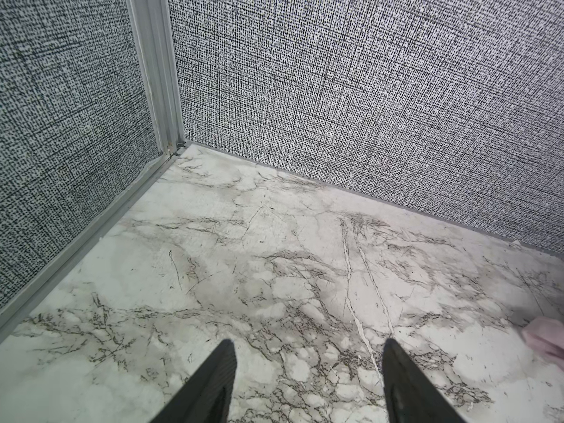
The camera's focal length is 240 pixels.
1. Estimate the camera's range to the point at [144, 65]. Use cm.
Its depth is about 44.0 cm.
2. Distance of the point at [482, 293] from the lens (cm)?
37.9 cm, roughly.
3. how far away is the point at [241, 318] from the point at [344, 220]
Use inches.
Just about 9.8 in.
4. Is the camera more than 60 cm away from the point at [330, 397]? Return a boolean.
False
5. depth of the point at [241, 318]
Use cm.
It's 29.7 cm away.
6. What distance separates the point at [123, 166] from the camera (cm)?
The camera is 45.4 cm from the point at [123, 166].
